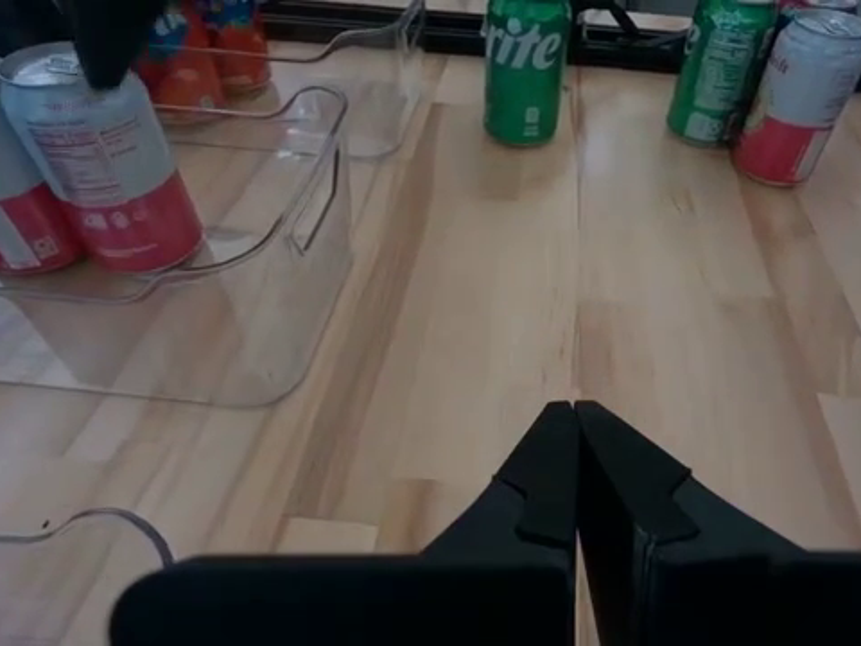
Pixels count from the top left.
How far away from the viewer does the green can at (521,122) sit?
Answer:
Somewhere near 19.4 in.
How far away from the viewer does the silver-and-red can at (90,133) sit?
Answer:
Somewhere near 11.5 in.
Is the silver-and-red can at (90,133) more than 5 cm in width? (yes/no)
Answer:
yes
